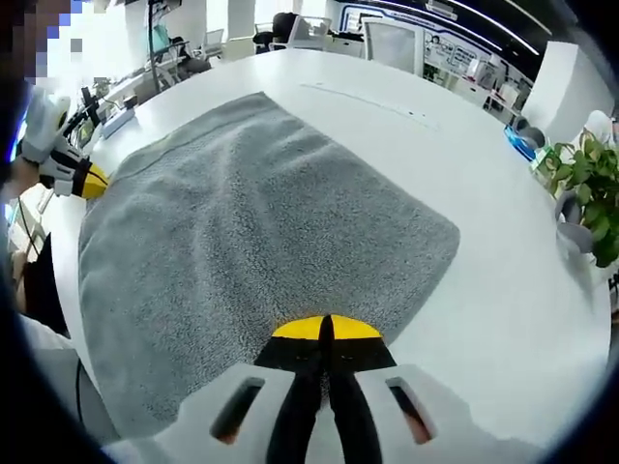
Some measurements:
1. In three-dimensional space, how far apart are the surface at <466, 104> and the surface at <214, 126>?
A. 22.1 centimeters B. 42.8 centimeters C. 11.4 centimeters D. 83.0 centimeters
D
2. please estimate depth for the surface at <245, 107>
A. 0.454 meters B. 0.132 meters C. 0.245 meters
C
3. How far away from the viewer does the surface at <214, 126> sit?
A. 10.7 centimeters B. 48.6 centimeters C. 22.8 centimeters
C
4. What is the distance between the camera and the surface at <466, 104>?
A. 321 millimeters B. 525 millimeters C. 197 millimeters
B
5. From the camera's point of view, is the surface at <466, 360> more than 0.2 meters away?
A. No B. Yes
A
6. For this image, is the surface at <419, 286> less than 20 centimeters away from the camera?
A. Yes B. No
A
